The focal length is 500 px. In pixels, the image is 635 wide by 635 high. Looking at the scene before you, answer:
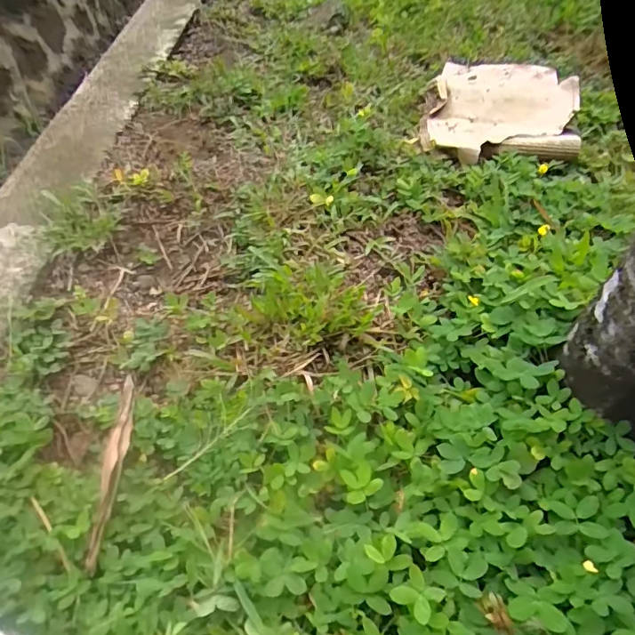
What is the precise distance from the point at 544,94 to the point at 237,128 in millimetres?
685

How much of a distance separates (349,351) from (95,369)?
34.0cm

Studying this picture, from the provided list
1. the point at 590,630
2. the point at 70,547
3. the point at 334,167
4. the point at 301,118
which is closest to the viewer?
the point at 590,630

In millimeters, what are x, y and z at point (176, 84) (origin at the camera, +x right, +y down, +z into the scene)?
(-305, -505, 1074)

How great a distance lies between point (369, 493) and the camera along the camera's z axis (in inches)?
20.40

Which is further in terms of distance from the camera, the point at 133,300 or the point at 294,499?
the point at 133,300

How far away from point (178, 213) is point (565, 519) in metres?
0.71

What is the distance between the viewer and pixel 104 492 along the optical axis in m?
0.55

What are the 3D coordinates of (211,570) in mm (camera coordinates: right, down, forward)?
(-105, 250, 492)

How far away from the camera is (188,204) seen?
0.85m

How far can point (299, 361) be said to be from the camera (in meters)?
0.66

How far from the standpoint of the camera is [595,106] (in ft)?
3.62

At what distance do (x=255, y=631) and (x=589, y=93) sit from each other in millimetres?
1256

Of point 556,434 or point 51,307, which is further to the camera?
point 51,307

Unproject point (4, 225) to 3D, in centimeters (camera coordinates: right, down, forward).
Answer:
(-49.6, -14.6, 78.6)

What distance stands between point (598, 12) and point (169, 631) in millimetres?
1780

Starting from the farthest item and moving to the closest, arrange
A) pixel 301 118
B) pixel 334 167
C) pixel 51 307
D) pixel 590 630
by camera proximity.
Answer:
pixel 301 118, pixel 334 167, pixel 51 307, pixel 590 630

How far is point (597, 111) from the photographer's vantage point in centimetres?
108.5

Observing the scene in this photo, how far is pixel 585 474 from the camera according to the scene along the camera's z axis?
0.49 metres

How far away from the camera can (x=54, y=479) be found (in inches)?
21.52

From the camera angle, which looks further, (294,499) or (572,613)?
(294,499)

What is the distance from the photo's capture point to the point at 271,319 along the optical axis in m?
0.70

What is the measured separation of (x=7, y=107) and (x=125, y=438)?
2.19 meters
